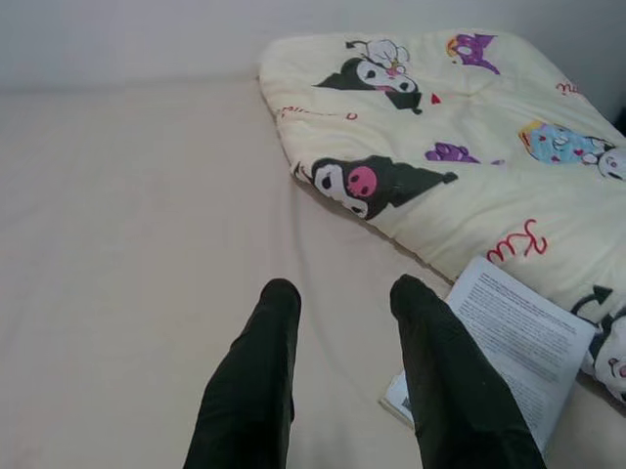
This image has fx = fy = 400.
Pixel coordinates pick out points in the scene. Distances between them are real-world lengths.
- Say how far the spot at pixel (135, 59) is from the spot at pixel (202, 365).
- Approximately 27.9 inches.
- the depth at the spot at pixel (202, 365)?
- Approximately 16.9 inches.
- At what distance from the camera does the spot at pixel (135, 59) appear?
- Approximately 33.1 inches.
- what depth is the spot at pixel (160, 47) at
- Approximately 32.8 inches.
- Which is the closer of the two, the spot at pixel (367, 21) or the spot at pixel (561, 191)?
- The spot at pixel (561, 191).
